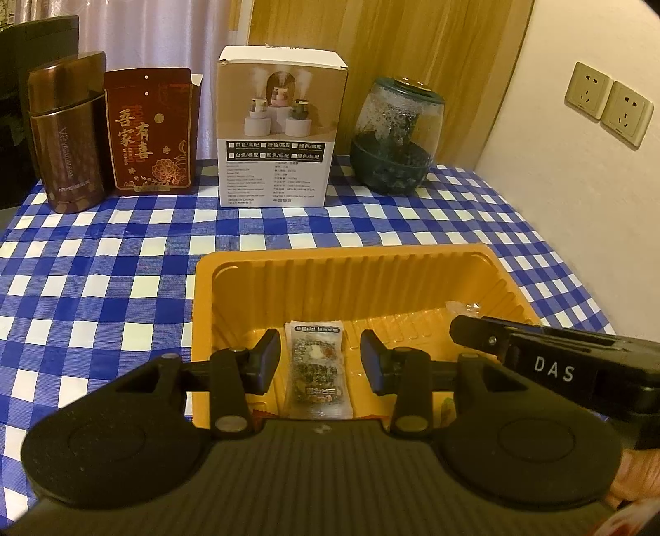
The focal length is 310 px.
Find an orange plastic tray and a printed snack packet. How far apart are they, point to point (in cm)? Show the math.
Orange plastic tray: pixel (351, 252), depth ≈ 24.7 cm
Printed snack packet: pixel (316, 371), depth ≈ 21.1 cm
Gap in the image plane ≈ 9.0 cm
Depth gap = 24.7 - 21.1 = 3.6 cm
Straight-line distance = √(gap in the image plane² + depth gap²) = √(9.0² + 3.6²) = 9.7 cm
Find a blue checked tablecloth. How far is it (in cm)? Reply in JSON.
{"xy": [103, 268], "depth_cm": 25.9}
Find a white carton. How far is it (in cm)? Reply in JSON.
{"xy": [280, 128], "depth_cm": 31.1}
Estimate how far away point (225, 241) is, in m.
0.322
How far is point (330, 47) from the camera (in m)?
0.376
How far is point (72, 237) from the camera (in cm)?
27.5
